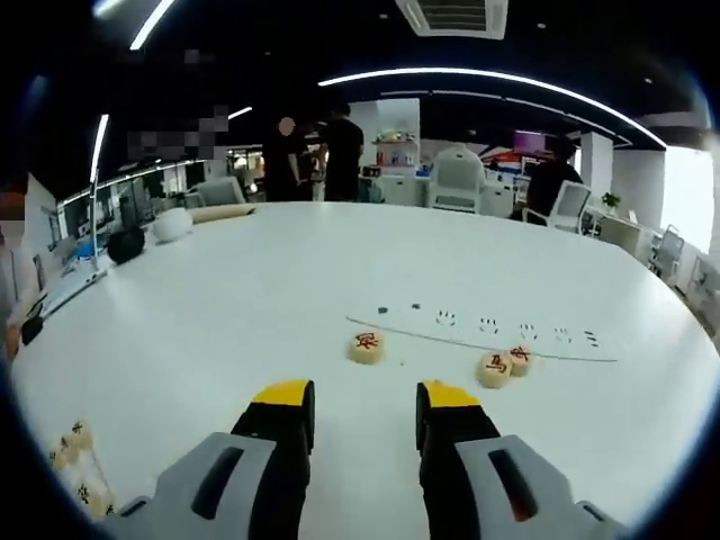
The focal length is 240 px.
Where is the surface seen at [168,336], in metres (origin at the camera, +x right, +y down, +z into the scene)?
(-0.204, 0.067, 0.180)

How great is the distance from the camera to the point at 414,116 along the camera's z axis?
315.1 centimetres

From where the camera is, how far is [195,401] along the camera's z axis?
122 mm

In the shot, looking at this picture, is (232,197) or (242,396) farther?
(232,197)

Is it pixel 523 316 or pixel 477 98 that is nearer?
pixel 523 316

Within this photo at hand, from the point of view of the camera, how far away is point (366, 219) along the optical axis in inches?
22.50

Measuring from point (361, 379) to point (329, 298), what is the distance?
11.4 cm

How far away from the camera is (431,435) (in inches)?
2.70

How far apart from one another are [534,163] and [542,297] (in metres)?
2.914

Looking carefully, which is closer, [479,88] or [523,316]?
[523,316]

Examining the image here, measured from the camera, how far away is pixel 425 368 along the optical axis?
0.161 m

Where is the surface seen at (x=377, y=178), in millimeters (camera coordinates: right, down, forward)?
(166, -1192, 2840)

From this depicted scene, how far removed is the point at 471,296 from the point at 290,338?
7.65 inches

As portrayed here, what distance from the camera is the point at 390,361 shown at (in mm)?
170

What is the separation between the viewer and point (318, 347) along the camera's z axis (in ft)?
0.607

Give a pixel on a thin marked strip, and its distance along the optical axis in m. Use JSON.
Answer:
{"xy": [484, 329], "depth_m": 0.196}

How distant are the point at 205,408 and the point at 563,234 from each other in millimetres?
809

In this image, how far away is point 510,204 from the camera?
2.288m
